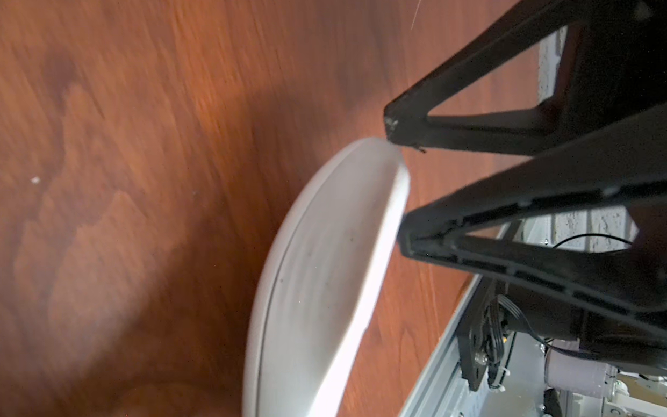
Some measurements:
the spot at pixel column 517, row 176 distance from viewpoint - 0.102 metres
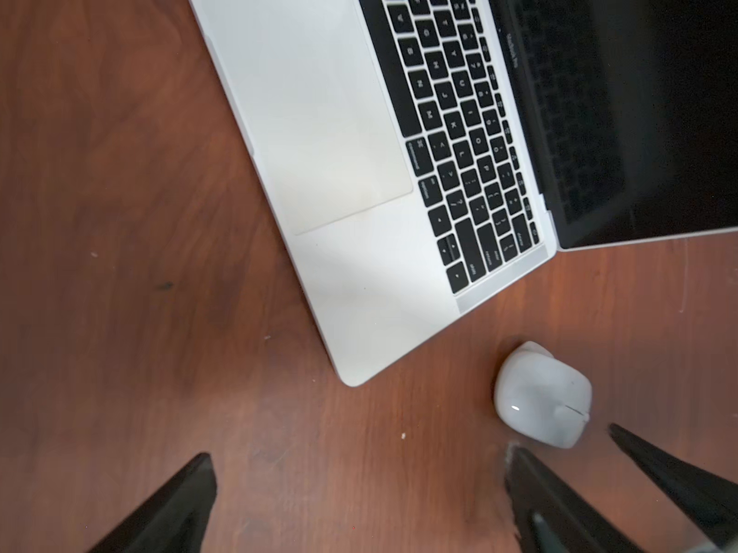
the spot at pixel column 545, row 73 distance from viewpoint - 0.230 metres
